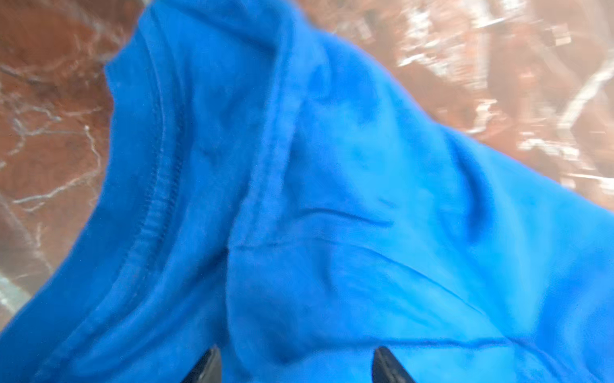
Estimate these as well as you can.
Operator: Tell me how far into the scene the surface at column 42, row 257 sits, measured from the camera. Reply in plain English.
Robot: 91 mm or so.
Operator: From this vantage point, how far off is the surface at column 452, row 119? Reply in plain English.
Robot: It's roughly 153 mm from the lens.
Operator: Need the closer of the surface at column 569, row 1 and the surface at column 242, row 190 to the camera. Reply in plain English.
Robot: The nearer one is the surface at column 242, row 190.
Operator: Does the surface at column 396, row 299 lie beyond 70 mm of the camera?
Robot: yep
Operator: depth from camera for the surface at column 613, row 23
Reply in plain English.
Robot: Roughly 205 mm from the viewpoint.
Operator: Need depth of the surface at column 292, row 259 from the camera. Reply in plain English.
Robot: I'd say 111 mm.
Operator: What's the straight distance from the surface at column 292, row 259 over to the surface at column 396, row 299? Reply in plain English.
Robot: Approximately 53 mm.
